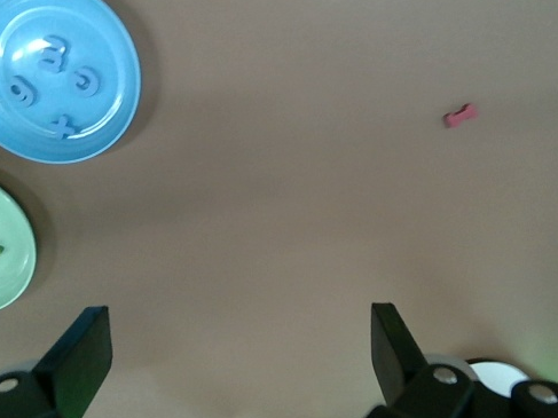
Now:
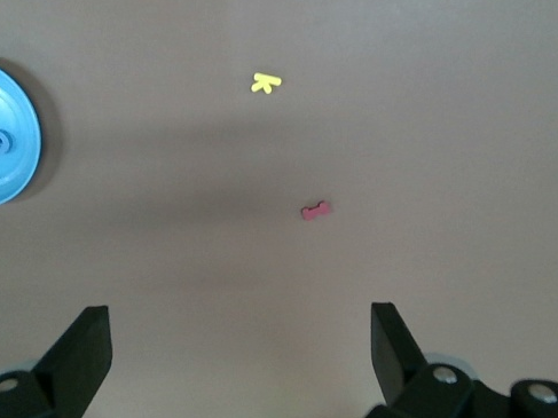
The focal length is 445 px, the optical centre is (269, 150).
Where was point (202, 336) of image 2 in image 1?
[336, 272]
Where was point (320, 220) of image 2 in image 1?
[465, 125]
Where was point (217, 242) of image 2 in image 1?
[350, 165]
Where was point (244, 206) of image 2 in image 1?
[380, 120]
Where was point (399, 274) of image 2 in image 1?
[550, 173]
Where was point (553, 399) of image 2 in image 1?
on the gripper
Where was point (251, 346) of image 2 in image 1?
[391, 275]
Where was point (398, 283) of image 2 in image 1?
[549, 183]
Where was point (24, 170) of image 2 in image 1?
[120, 112]
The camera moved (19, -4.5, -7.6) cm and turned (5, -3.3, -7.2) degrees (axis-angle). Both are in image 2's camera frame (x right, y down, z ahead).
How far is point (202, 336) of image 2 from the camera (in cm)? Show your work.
Same point in image 1: (336, 272)
Lens distortion: small
Without the rotation = (336, 272) rotated by (-5, 3.3, 7.2) degrees = (346, 326)
Parallax in x = 346 - 202 = 144 px
Pixels from centre = 346 - 269 = 77 px
Depth = (focal length * move right - pixels from centre * move ahead) / parallax = (445 * 19 - 77 * (-7.6)) / 144 = (8455 - (-585.2)) / 144 = 9040.2 / 144 = 62.8 cm
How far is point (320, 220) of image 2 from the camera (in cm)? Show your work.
Same point in image 1: (465, 125)
Lens distortion: small
Without the rotation = (465, 125) rotated by (-5, 3.3, 7.2) degrees = (496, 191)
Parallax in x = 496 - 320 = 176 px
Pixels from centre = 496 - 269 = 227 px
Depth = (focal length * move right - pixels from centre * move ahead) / parallax = (445 * 19 - 227 * (-7.6)) / 176 = (8455 - (-1725.2)) / 176 = 10180.2 / 176 = 57.8 cm
